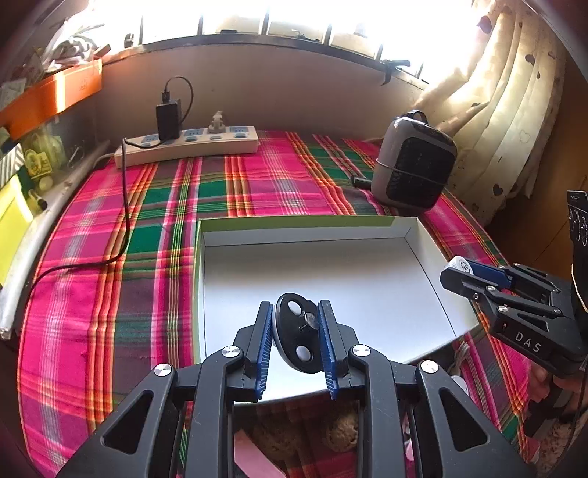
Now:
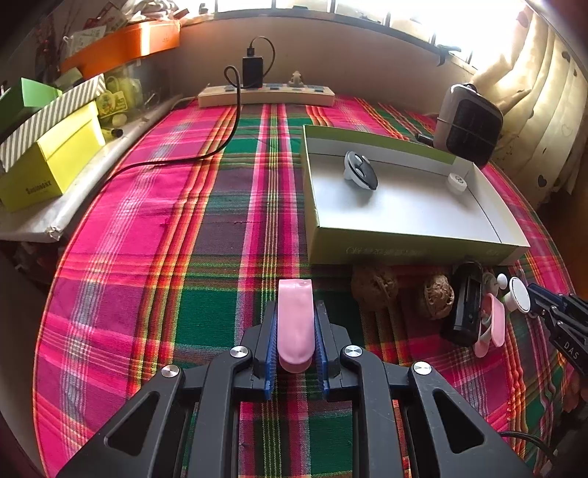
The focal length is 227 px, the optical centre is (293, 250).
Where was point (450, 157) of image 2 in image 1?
[387, 218]
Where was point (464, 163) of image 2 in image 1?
[405, 221]
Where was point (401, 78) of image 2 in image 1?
[340, 103]
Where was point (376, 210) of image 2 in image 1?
hidden
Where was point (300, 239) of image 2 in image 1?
hidden
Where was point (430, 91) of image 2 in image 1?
[373, 114]
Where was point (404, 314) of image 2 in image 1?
[311, 442]
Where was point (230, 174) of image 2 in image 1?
[132, 288]
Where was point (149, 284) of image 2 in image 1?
[88, 417]
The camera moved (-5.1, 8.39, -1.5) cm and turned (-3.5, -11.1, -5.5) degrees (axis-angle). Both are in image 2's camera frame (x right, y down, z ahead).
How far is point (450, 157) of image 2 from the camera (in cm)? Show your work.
Match in image 1: (387, 218)
Lens distortion: too large to triangulate
Depth ≈ 22.1 cm
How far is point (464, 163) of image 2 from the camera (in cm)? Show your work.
Match in image 1: (405, 221)
Lens distortion: too large to triangulate
Depth ≈ 22.5 cm
